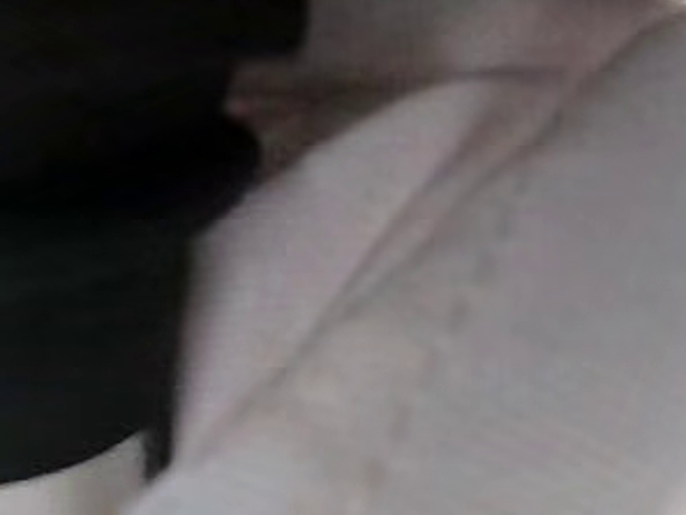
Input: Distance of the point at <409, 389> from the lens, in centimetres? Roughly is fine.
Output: ~6 centimetres.
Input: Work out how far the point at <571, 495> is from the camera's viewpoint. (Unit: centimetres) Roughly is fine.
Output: ~6 centimetres.
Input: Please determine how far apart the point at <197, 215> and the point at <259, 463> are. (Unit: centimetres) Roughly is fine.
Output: ~2 centimetres.
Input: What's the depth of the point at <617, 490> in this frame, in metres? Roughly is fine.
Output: ~0.06 metres.
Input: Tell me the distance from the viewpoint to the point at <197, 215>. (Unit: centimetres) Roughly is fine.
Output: ~6 centimetres.
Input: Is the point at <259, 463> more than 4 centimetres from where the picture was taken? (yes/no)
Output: Yes.
